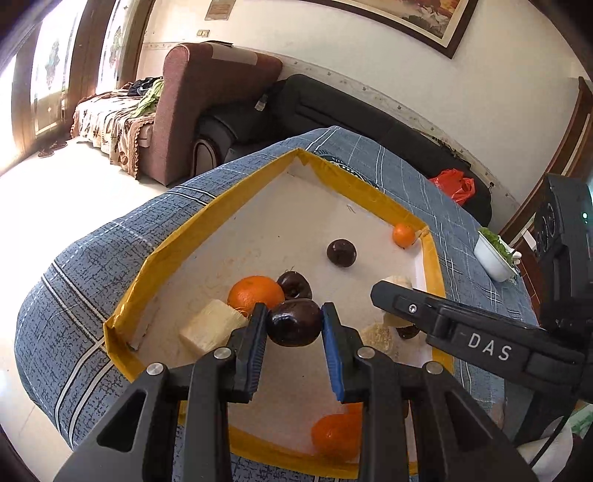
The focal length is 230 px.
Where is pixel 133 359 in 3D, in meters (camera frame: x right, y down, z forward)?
(-0.088, 0.060, 0.089)

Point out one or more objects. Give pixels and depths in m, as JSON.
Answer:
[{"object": "yellow-rimmed cardboard tray", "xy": [162, 255], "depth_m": 0.121}, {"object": "glossy dark plum", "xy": [294, 322], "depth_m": 0.106}]

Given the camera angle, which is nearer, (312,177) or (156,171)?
(312,177)

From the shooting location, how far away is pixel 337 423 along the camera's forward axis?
0.098m

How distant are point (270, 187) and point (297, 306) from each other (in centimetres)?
18.9

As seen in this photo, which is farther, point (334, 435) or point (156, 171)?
point (156, 171)

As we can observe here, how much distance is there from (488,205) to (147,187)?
240.9 centimetres

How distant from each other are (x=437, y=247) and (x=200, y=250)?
0.383 metres

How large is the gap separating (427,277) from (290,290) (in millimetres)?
186

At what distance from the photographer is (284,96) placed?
1342 mm

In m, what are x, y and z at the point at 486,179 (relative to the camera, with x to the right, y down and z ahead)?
(1.549, -0.568, 1.307)

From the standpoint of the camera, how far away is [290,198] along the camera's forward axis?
272 mm

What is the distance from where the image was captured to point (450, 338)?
0.244 ft

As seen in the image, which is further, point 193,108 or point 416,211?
point 193,108

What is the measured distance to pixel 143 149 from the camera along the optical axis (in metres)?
1.126

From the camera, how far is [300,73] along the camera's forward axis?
139.8 centimetres

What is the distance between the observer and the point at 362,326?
0.612 ft

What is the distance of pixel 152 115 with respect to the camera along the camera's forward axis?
3.596 feet
